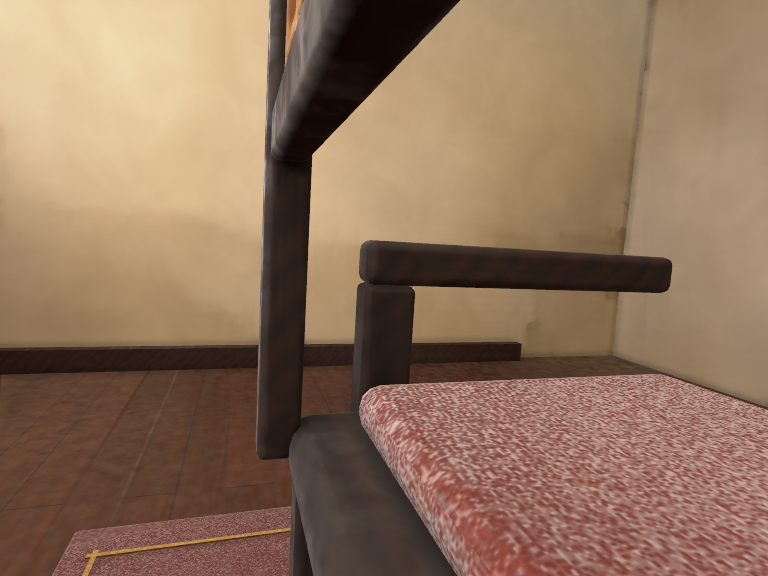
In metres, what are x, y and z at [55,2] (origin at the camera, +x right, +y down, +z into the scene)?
(-1.464, -1.272, 2.050)

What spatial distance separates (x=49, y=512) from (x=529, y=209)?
2688mm

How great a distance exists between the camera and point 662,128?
2888mm

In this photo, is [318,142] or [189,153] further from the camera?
[189,153]

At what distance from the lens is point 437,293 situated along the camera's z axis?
2.77 meters

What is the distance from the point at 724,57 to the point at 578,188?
982 millimetres

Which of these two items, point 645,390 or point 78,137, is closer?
point 645,390

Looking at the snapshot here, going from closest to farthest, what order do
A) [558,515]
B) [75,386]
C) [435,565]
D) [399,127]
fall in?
[558,515]
[435,565]
[75,386]
[399,127]

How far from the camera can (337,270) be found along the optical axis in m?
2.57

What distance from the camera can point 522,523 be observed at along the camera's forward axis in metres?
0.24

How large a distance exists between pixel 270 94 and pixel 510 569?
0.41 m

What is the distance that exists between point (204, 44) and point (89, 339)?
60.85 inches

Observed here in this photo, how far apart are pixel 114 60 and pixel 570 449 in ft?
8.42

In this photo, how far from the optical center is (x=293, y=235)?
17.60 inches

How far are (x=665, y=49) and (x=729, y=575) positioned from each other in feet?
11.54

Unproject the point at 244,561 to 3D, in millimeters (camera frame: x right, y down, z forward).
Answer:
(-295, 578, 973)

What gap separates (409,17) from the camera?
0.466 feet

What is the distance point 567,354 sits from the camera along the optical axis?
311.5cm

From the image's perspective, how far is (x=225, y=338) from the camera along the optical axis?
95.96 inches

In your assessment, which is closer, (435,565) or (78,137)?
(435,565)

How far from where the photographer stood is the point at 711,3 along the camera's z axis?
8.546 feet

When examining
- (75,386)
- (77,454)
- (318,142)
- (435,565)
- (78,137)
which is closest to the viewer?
(435,565)

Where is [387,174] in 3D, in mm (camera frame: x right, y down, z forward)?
(20, -640, 2595)
